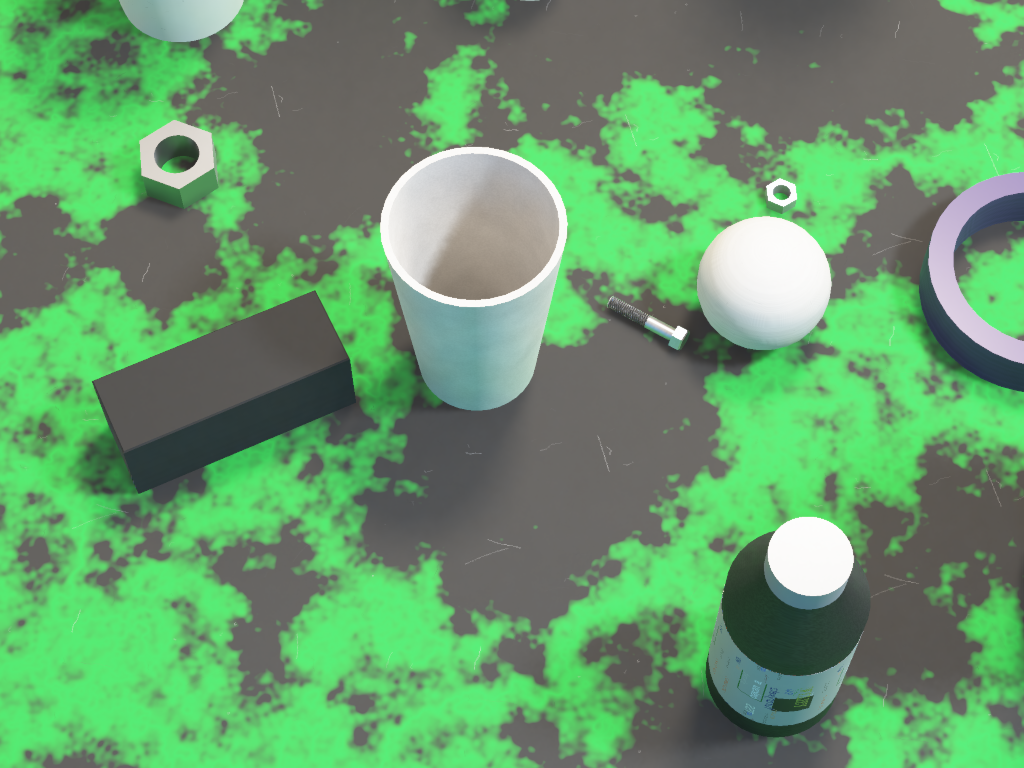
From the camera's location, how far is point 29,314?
0.937 meters

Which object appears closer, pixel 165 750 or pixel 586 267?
pixel 165 750

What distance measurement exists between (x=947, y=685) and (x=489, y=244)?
259mm

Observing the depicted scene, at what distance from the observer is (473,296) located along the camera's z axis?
3.039 feet

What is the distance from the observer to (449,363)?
2.858 feet

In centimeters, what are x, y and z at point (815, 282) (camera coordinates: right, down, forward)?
(12.6, -4.2, 89.1)

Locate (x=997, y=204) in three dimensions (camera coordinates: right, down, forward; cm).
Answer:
(21.3, -7.9, 94.2)

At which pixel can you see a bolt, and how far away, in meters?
(651, 323), 0.927 meters

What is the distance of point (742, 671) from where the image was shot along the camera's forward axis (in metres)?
0.803

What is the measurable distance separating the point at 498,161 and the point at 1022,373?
24.4cm

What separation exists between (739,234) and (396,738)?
0.824 ft

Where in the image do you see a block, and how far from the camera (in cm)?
[226,391], 87.4 cm

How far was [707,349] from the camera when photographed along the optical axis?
930 mm

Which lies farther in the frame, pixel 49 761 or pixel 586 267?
pixel 586 267

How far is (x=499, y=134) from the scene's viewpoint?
3.216 ft

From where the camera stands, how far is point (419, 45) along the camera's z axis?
1.003m

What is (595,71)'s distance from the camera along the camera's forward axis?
3.268ft

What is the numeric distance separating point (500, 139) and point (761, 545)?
277 mm
